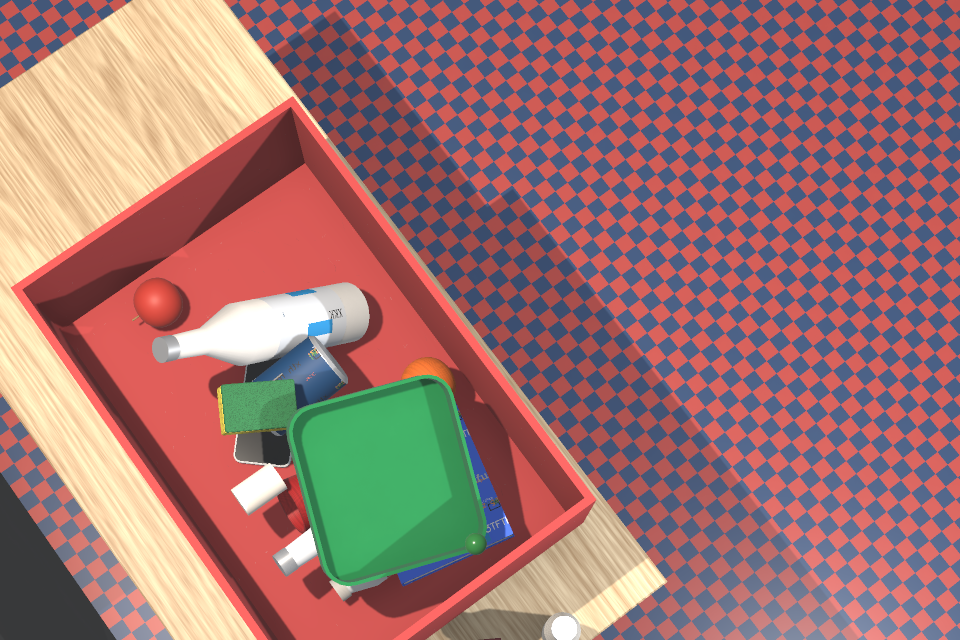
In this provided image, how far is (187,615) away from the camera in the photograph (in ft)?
7.451

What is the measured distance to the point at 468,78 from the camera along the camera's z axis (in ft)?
11.167

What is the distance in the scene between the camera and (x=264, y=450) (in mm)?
2308

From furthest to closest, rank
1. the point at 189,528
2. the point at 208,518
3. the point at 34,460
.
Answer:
1. the point at 34,460
2. the point at 208,518
3. the point at 189,528

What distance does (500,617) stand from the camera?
89.61 inches

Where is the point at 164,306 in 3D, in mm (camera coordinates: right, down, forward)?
(-394, -17, 2296)

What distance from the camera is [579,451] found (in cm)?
324.8

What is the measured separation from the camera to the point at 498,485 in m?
2.310

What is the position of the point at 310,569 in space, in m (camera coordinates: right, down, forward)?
(-0.210, 0.310, 2.283)

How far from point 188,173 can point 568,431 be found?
125.1cm

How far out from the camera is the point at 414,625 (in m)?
2.055

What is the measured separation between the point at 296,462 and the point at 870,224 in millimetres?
1580

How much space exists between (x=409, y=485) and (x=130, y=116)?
2.120 feet

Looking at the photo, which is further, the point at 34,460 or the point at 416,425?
the point at 34,460

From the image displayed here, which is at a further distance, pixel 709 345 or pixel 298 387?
pixel 709 345

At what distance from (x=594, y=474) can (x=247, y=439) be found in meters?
1.059

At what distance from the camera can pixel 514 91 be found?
339.9cm
